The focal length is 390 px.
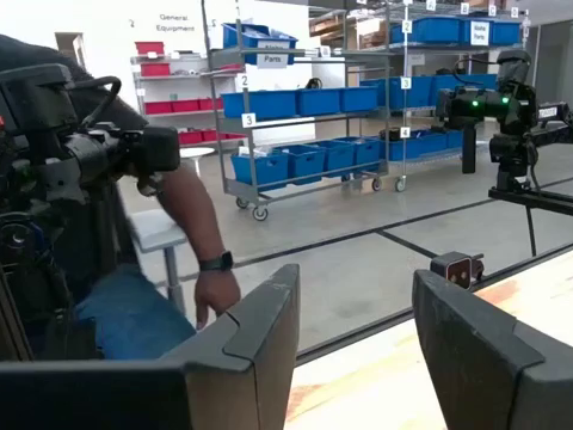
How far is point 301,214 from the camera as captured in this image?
3.141 meters

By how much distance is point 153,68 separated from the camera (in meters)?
3.695

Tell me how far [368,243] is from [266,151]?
3.862 feet

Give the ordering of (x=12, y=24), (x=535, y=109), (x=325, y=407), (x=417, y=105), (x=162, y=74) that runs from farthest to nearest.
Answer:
(x=162, y=74) > (x=417, y=105) > (x=12, y=24) > (x=535, y=109) > (x=325, y=407)

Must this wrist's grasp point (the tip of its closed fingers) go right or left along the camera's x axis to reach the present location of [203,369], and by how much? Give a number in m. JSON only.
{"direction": "left", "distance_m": 0.029}

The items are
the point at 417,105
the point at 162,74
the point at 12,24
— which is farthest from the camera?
the point at 162,74

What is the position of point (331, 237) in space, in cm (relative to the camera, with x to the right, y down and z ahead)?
(30.8, 15.0, 260.6)

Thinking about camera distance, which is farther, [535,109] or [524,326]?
[535,109]

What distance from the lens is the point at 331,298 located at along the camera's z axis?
6.187ft

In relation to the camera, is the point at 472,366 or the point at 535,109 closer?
the point at 472,366

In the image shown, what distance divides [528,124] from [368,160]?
8.349 ft

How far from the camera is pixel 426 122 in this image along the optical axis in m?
3.491

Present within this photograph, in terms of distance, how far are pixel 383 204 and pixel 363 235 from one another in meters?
0.657

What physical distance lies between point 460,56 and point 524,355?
414.8 cm

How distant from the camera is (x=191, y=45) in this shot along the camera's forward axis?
3696mm

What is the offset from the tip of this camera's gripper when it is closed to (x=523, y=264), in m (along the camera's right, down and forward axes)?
(0.326, 0.054, 0.425)

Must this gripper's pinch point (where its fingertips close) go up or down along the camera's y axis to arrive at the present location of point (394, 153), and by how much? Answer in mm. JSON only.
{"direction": "up", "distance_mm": 560}

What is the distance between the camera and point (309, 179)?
3.115 m

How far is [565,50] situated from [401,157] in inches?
90.62

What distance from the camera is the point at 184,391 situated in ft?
0.116

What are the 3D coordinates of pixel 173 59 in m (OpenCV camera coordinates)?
(-1.045, -1.458, 3.723)

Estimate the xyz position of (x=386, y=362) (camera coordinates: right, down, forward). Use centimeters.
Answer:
(10.0, 14.7, 37.5)

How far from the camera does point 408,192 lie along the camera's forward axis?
3.438 meters

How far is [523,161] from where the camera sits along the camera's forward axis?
2.632 feet

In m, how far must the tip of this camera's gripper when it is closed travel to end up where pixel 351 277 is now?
1.999

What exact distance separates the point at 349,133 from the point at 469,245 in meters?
1.646

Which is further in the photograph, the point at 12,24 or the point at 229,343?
the point at 12,24
